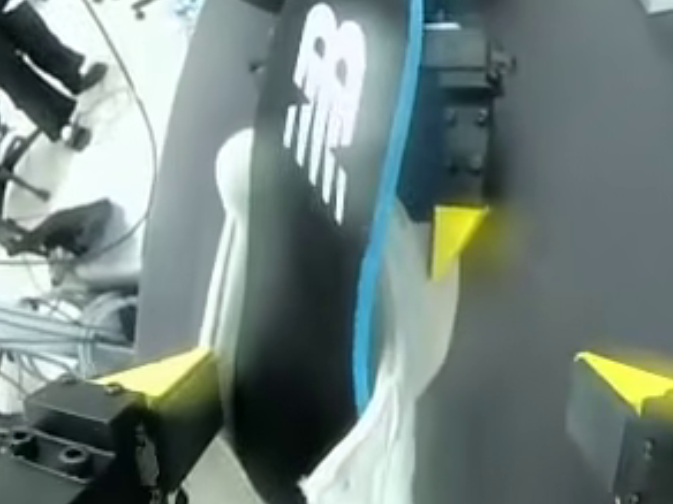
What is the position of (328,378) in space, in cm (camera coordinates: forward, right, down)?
(14.1, -0.3, 3.7)

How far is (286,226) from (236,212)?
0.049 meters

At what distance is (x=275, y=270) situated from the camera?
0.496 ft

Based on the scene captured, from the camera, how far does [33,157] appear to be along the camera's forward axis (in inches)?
85.58

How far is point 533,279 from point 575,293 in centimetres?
2.1

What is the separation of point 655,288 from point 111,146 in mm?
1979

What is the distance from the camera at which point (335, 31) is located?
123 mm

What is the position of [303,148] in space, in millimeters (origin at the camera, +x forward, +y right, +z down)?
(137, -10, -29)

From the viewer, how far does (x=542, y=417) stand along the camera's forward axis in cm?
19.8

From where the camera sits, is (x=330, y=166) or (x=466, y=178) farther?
(x=466, y=178)

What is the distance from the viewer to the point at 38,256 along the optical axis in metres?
1.113

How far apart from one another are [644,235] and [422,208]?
0.353 feet

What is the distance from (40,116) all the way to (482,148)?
7.352 feet

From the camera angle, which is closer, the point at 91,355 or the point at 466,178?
the point at 466,178

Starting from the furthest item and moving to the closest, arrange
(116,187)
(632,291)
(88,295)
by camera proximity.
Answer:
(116,187) → (88,295) → (632,291)

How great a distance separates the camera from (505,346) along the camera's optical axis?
21.5cm

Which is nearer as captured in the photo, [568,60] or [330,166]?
[330,166]

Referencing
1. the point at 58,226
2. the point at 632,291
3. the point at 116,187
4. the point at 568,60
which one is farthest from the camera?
the point at 116,187

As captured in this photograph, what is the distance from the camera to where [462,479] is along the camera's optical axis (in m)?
0.207

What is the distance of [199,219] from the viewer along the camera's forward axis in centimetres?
33.0

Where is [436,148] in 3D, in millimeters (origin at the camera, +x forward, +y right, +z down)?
(197, 41, -43)

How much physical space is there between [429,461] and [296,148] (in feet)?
0.533

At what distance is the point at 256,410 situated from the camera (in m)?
0.160
